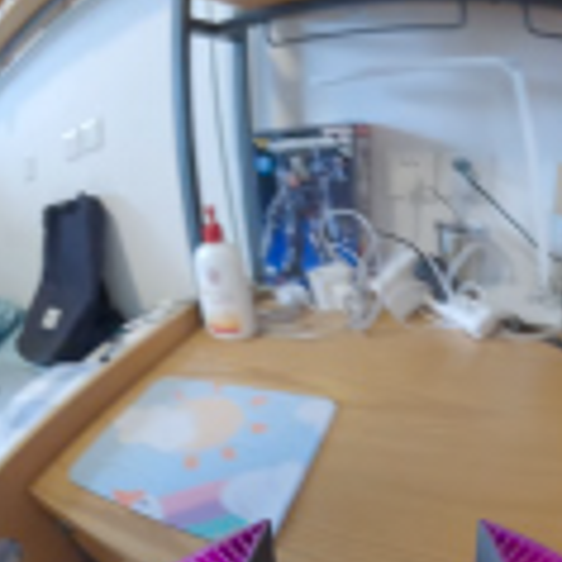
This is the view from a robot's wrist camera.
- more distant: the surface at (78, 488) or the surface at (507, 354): surface at (507, 354)
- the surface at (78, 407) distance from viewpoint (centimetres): 47.9
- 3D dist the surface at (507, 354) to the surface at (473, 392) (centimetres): 11.1
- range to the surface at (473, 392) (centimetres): 42.3
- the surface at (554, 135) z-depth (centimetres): 56.6
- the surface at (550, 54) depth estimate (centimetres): 52.5
